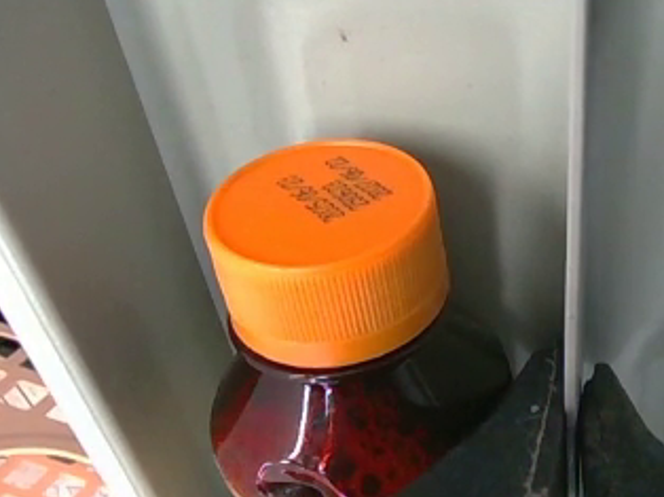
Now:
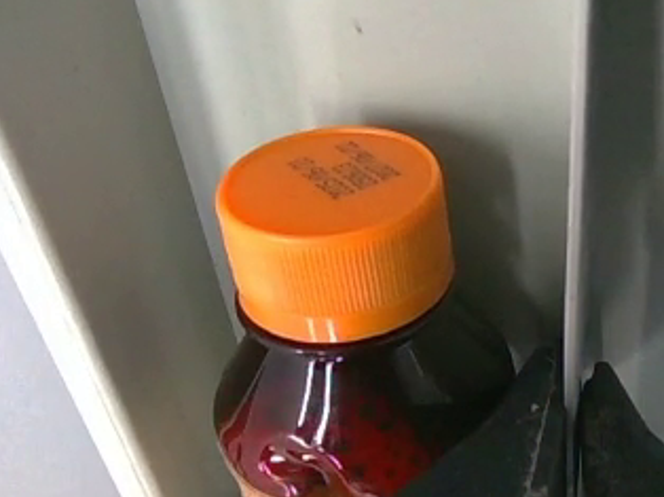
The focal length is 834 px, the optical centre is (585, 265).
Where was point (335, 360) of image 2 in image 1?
moved
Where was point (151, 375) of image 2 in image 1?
moved
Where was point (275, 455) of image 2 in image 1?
moved
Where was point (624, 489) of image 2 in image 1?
on the gripper
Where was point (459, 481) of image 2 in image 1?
on the gripper
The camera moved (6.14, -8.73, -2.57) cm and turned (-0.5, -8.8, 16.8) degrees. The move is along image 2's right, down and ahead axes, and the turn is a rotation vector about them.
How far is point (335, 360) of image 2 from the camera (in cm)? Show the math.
In image 1: it moved, so can't triangulate
Depth ≈ 12.3 cm
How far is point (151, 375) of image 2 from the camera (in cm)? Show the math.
In image 1: it moved, so can't triangulate
Depth ≈ 15.3 cm
